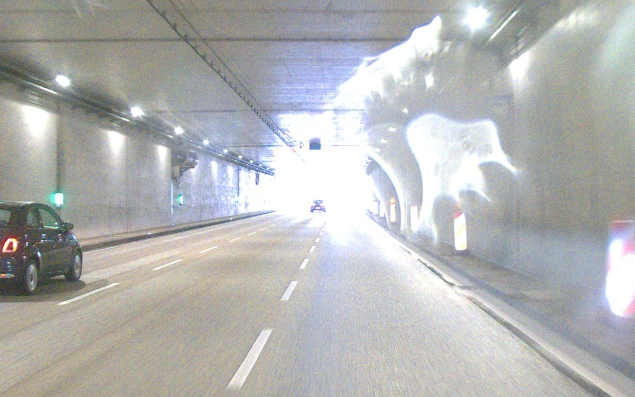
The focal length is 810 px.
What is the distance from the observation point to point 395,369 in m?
7.63

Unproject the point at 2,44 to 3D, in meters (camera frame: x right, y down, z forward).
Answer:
(-7.35, -3.42, 19.35)

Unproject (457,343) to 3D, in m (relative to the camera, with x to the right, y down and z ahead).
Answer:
(1.56, 1.54, 8.98)

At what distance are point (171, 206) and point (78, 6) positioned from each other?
2774 centimetres

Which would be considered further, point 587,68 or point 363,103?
point 363,103

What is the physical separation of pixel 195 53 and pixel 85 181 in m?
9.82

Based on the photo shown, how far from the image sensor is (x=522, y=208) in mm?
15819

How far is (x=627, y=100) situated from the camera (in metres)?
9.96

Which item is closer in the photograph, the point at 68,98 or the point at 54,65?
the point at 54,65

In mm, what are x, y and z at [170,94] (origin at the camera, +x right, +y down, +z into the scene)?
(-5123, -3483, 28670)

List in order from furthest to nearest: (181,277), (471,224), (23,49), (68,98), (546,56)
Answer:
1. (68,98)
2. (471,224)
3. (23,49)
4. (181,277)
5. (546,56)

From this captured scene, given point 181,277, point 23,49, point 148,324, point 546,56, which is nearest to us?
point 148,324

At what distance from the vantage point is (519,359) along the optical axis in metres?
7.96

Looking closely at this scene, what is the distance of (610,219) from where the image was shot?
1069cm

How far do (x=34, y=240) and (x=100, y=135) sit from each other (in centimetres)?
1796

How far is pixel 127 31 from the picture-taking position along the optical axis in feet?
59.4

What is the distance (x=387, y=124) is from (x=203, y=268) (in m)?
23.1

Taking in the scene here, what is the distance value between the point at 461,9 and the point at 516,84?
6.01 ft

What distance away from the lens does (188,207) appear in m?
47.9

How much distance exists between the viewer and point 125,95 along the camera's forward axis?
28845 millimetres

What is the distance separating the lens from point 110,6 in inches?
618

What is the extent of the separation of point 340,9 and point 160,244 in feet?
49.5

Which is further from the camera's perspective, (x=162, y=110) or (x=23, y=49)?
(x=162, y=110)
